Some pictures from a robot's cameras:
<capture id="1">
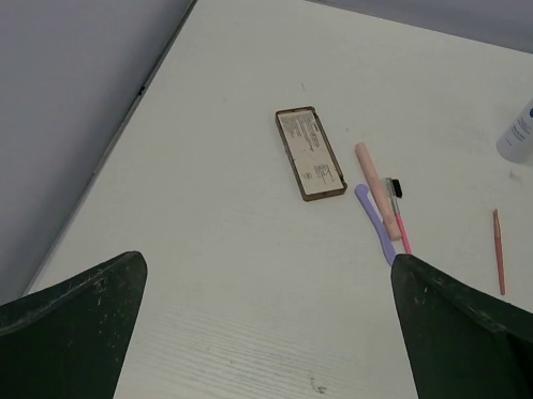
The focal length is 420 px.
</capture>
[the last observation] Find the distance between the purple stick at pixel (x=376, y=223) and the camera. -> 45.9 centimetres
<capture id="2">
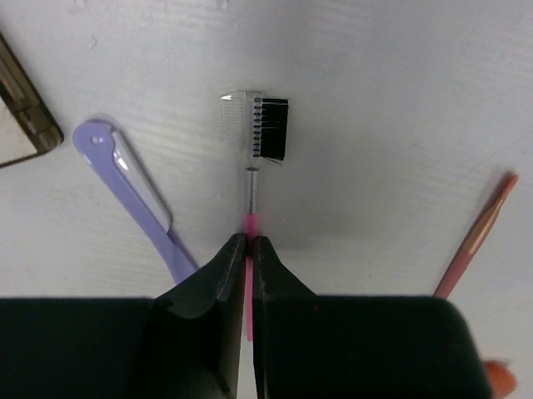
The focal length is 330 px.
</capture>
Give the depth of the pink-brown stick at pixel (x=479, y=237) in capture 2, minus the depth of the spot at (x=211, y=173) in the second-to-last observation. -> -34.2 centimetres
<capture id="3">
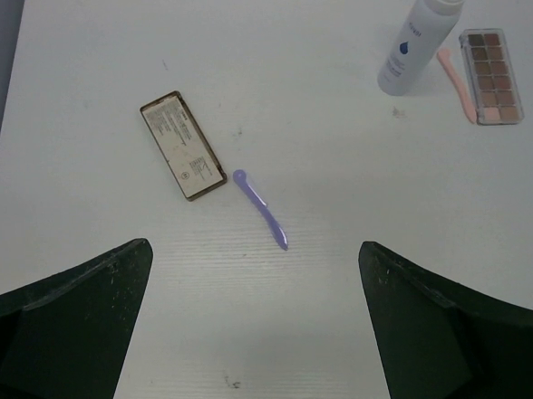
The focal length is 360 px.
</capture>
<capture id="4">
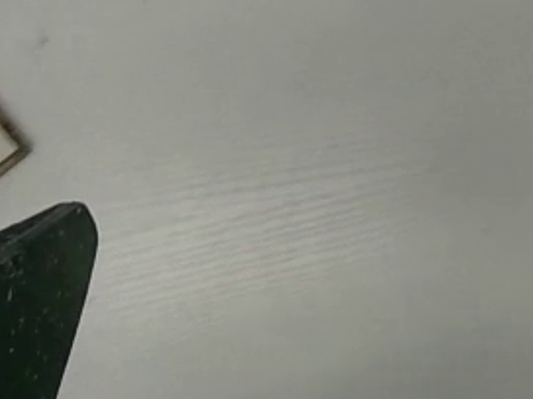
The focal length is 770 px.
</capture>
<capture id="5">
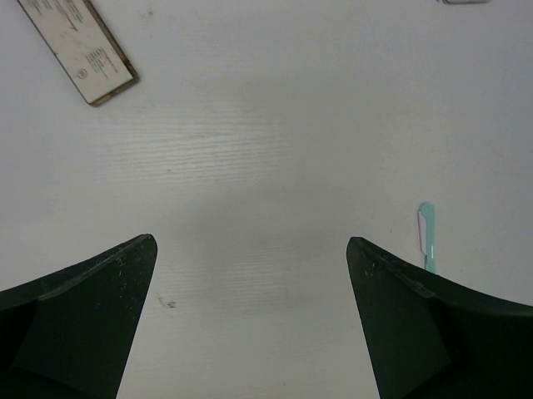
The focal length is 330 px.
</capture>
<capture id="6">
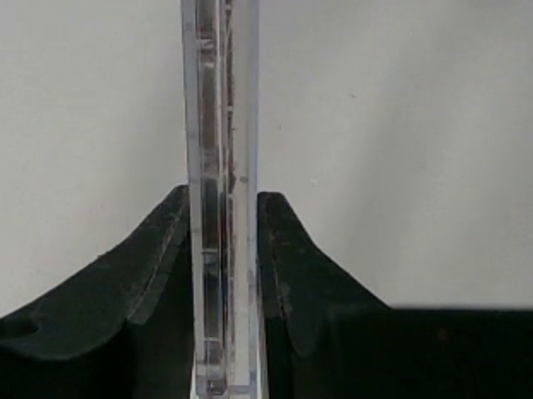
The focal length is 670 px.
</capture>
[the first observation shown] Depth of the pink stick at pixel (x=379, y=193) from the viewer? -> 47.6 centimetres
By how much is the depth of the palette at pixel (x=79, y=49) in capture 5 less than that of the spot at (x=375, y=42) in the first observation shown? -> 34.6 centimetres
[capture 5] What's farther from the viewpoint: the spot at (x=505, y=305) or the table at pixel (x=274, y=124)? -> the table at pixel (x=274, y=124)
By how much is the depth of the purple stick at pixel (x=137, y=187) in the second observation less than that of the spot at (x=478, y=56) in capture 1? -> 48.9 centimetres
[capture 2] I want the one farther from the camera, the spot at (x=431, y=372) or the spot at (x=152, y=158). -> the spot at (x=152, y=158)
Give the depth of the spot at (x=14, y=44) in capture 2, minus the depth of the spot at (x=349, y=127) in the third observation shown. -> -31.4 centimetres
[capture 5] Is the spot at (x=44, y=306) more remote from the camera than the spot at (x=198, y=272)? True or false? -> false
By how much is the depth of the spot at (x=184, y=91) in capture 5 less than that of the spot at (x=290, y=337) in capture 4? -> 9.9 centimetres
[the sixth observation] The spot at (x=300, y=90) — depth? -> 36.0 centimetres
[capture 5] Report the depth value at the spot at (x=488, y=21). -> 32.8 centimetres
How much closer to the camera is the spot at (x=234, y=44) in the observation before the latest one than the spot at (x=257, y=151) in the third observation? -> 11.2 centimetres
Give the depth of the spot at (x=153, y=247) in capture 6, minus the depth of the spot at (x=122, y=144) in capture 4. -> -31.0 centimetres
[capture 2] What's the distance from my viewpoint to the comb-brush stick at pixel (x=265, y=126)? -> 11.9 centimetres
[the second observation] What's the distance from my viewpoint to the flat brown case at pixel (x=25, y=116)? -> 11.0 centimetres
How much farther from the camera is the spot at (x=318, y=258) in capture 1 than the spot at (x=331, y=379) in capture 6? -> 39.4 centimetres
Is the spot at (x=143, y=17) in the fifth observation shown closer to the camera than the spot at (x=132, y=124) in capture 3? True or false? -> true
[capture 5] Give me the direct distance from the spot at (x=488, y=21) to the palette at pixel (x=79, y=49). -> 39.5 centimetres
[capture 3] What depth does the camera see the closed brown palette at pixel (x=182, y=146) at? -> 40.4 centimetres
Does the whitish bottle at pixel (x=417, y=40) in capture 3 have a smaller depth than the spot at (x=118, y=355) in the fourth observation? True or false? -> true
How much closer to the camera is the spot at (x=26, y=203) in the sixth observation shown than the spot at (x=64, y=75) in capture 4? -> 7.9 centimetres
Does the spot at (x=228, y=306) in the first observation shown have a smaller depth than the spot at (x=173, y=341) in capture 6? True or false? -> false
